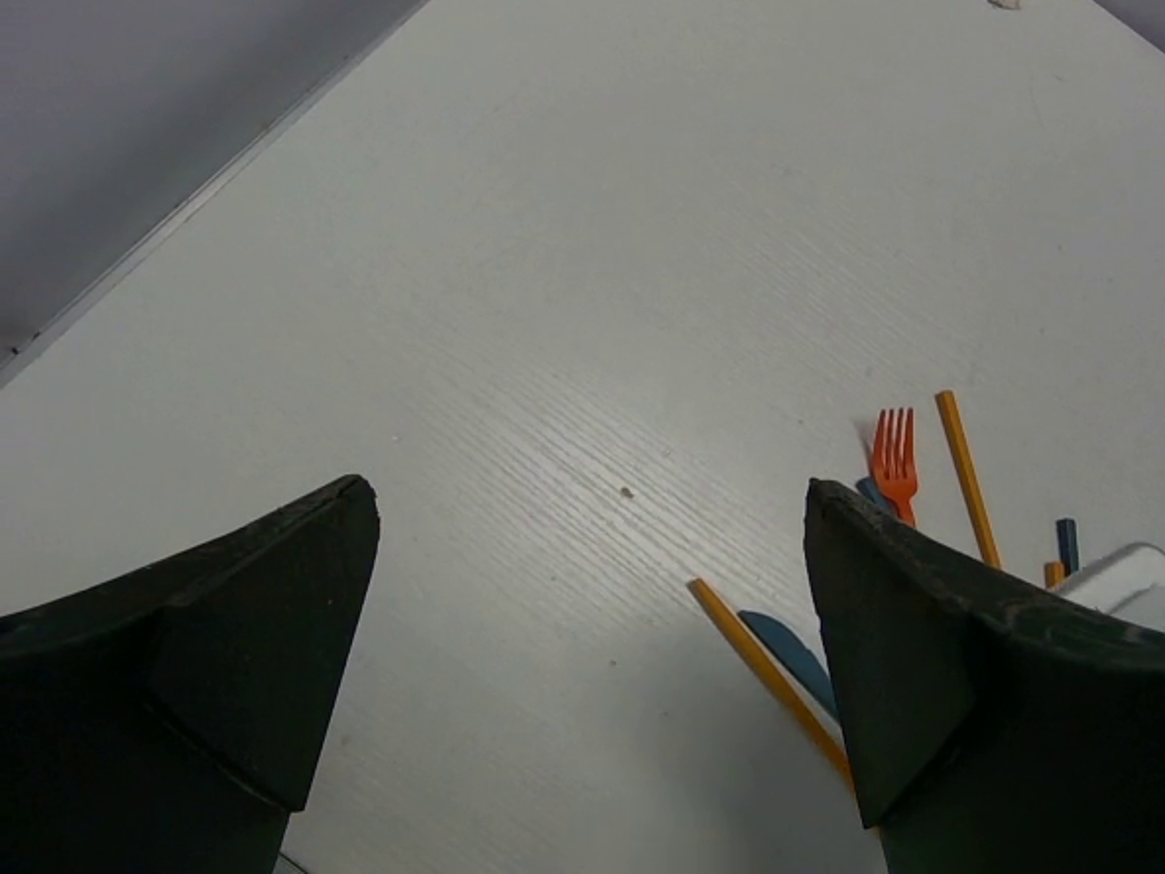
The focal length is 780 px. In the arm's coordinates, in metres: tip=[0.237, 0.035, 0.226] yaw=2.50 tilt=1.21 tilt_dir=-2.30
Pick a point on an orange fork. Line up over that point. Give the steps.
Orange fork: pixel (896, 461)
Going straight down, the gripper lands at: (494, 588)
Gap right in the image: about 0.207 m
Gap up in the image: about 0.069 m
Image right, in the arm's axes = (cos(yaw), sin(yaw)) = (cos(2.50), sin(2.50)) = (-0.801, 0.598)
Image up, in the arm's axes = (-sin(yaw), cos(yaw)) = (-0.598, -0.801)
Move = gap right * image right + gap up * image up = 0.207 * (-0.801, 0.598) + 0.069 * (-0.598, -0.801) = (-0.207, 0.069) m
Target = tip + move = (0.237, 0.035) + (-0.207, 0.069) = (0.030, 0.104) m
Length of the move = sqrt((-0.207)^2 + 0.069^2) = 0.218 m
Lined up before the move (within 0.02 m)? 0.218 >= 0.02, so no
